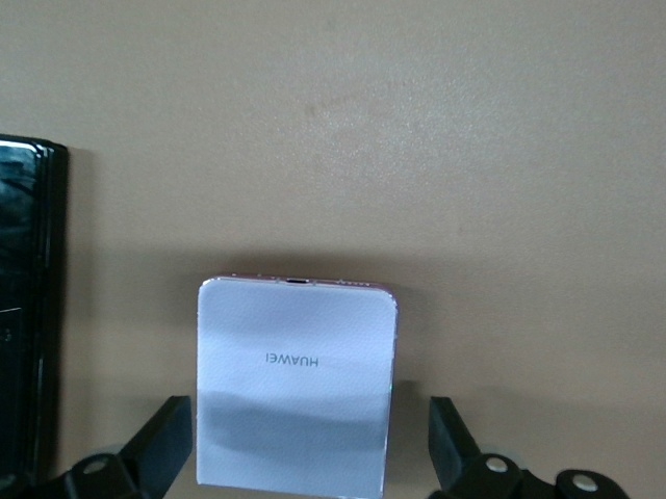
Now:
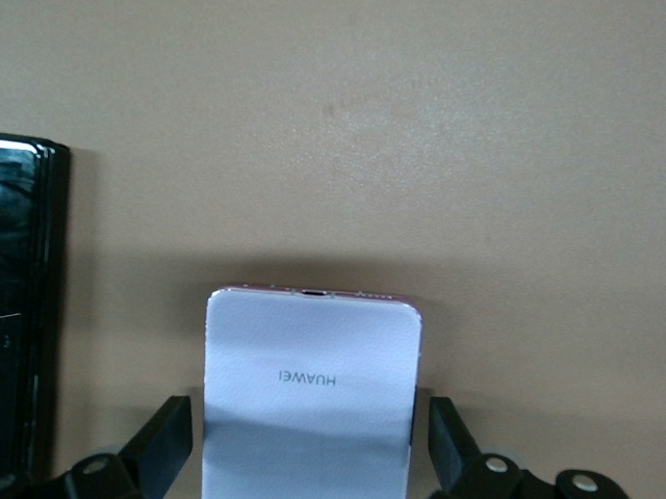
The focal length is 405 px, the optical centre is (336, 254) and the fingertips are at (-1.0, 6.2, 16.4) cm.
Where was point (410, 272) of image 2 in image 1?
[388, 262]
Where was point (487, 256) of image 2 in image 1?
[460, 245]
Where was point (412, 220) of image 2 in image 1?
[389, 213]
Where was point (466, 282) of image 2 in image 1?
[442, 270]
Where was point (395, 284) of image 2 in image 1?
[374, 272]
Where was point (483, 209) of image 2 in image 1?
[456, 202]
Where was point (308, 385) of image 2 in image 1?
[293, 366]
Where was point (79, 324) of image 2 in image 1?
[80, 316]
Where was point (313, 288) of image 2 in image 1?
[297, 277]
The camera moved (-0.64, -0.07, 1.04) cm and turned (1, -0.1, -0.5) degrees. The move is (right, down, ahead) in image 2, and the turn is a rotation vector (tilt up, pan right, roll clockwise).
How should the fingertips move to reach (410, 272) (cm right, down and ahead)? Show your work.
In image 1: (388, 262)
Lens distortion: small
Without the rotation = (388, 262) rotated by (-1, 0.1, 0.5) degrees = (389, 270)
Disparity in x = 389 - 410 = -21 px
Pixels from centre = 389 - 336 = 53 px
Depth = (focal length · move right - pixels from centre · move ahead) / disparity = (405 · (-0.64) - 53 · 1.04) / (-21) = (-259.2 - 55.12) / (-21) = -314.32 / (-21) = 15.0 cm
Right of the camera = (x - centre x) · depth / focal length = (410 - 336) · 15.0 / 405 = 2.7 cm
Down from the camera = (y - centre y) · depth / focal length = (272 - 254) · 15.0 / 405 = 0.7 cm
Offset = (right, down, depth) - fingertips = (2.7, 0.7, 15.0) - (-1.0, 6.2, 16.4) = (3.7, -5.5, -1.4) cm
Would closing now pinch that exact spot? no
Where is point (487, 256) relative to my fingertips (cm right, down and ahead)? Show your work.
In image 1: (460, 245)
Lens distortion: small
Without the rotation = (460, 245) rotated by (-1, 0.1, 0.5) degrees = (461, 253)
Disparity in x = 461 - 487 = -26 px
Pixels from centre = 461 - 336 = 125 px
Depth = (focal length · move right - pixels from centre · move ahead) / disparity = (405 · (-0.64) - 125 · 1.04) / (-26) = (-259.2 - 130) / (-26) = -389.2 / (-26) = 15.0 cm
Right of the camera = (x - centre x) · depth / focal length = (487 - 336) · 15.0 / 405 = 5.6 cm
Down from the camera = (y - centre y) · depth / focal length = (256 - 254) · 15.0 / 405 = 0.1 cm
Offset = (right, down, depth) - fingertips = (5.6, 0.1, 15.0) - (-1.0, 6.2, 16.4) = (6.6, -6.1, -1.4) cm
Would closing now pinch that exact spot? no
